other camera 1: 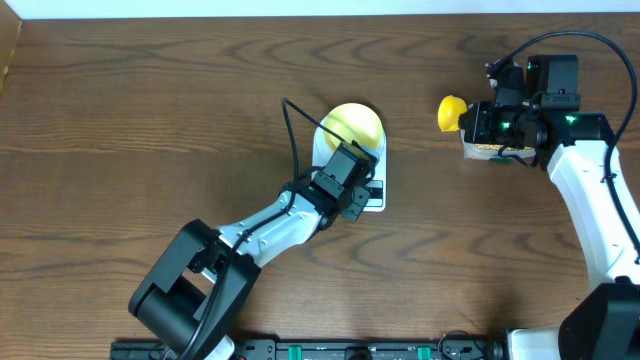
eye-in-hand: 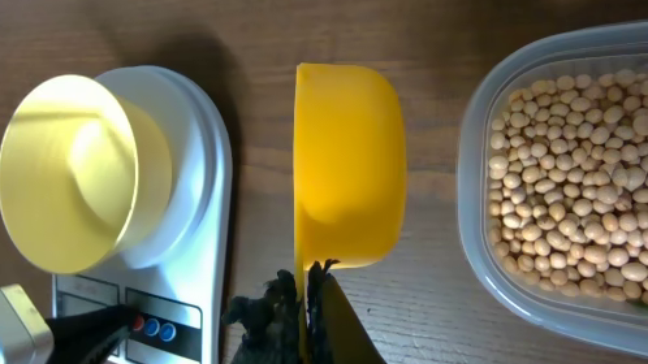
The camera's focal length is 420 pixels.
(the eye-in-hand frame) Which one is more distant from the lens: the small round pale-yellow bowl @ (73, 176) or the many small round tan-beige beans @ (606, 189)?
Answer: the small round pale-yellow bowl
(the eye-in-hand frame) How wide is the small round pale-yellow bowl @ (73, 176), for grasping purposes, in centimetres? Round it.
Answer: 12 cm
